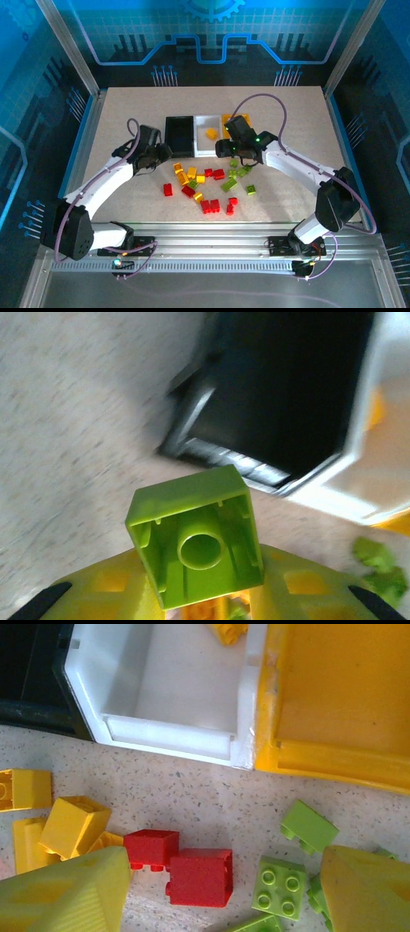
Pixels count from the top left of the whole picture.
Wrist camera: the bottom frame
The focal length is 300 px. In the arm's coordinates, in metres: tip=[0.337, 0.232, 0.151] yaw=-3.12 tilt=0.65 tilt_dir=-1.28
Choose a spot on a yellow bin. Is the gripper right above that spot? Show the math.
Yellow bin: at (343, 759)
Where the gripper would land: (260, 825)
Gap right in the picture ≈ 0.054 m
Gap up in the picture ≈ 0.042 m
Picture right, in the arm's axes = (cos(yaw), sin(yaw)) = (cos(-3.12), sin(-3.12)) = (-1.000, -0.022)
Picture up, in the arm's axes = (-sin(yaw), cos(yaw)) = (0.022, -1.000)
Move = gap right × picture right + gap up × picture up = 0.054 × (-1.000, -0.022) + 0.042 × (0.022, -1.000) = (-0.053, -0.043) m
New position = tip + move = (0.337, 0.232) + (-0.053, -0.043) = (0.284, 0.189) m
Distance to move = √((-0.053)² + (-0.043)²) = 0.068 m
Lined up (within 0.02 m)? 0.068 ≥ 0.02, so no
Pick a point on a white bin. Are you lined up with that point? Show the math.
White bin: at (165, 730)
Where the gripper would land: (260, 825)
Gap right in the picture ≈ -0.060 m
Gap up in the picture ≈ 0.066 m
Picture right, in the arm's axes = (cos(yaw), sin(yaw)) = (cos(-3.12), sin(-3.12)) = (-1.000, -0.022)
Picture up, in the arm's axes = (-sin(yaw), cos(yaw)) = (0.022, -1.000)
Move = gap right × picture right + gap up × picture up = -0.060 × (-1.000, -0.022) + 0.066 × (0.022, -1.000) = (0.061, -0.065) m
New position = tip + move = (0.337, 0.232) + (0.061, -0.065) = (0.398, 0.167) m
Distance to move = √(0.061² + (-0.065)²) = 0.089 m
Lined up (within 0.02 m)? 0.089 ≥ 0.02, so no
